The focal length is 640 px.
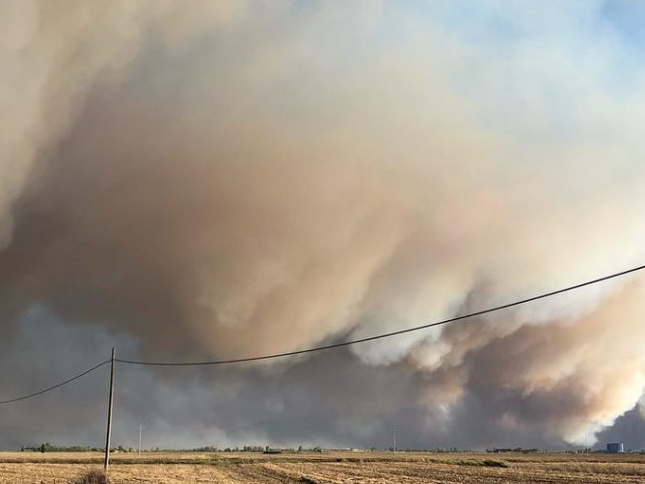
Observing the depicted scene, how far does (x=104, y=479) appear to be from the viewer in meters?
44.7

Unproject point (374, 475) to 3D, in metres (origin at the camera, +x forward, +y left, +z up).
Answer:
(71.39, -5.95, -26.89)

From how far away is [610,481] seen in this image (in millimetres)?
62860

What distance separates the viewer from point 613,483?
59.8 metres

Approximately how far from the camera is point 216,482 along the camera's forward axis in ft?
197

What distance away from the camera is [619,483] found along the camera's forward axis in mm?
59580

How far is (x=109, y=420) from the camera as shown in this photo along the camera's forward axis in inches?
2091

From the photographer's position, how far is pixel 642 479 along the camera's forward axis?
65.2 meters

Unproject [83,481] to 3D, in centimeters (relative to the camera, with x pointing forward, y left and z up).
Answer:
(4447, 1708, -1721)

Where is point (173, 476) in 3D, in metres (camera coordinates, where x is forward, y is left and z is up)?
(67.48, 16.17, -25.56)

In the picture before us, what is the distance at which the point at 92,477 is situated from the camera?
44.5 m

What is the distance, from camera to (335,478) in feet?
219
